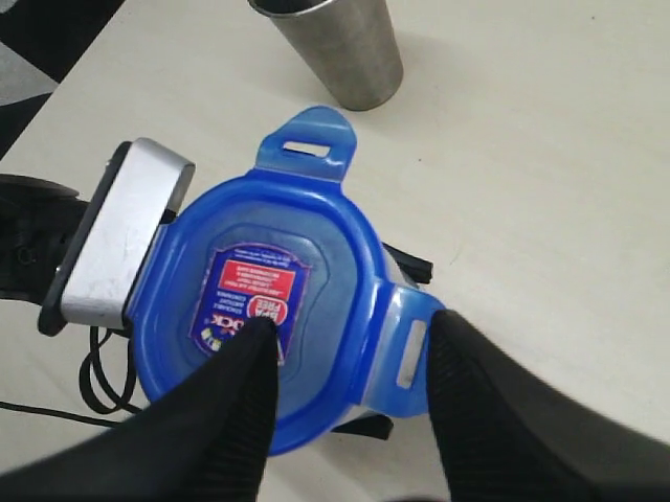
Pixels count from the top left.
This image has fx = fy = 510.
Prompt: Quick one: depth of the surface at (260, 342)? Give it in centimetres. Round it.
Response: 10

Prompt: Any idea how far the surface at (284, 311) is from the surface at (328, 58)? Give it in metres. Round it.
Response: 0.26

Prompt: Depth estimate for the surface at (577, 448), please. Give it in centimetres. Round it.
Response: 6

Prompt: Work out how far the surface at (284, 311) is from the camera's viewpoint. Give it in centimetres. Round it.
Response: 16

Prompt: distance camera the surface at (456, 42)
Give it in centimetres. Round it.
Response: 42

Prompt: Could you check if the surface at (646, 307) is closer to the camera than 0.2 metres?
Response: no

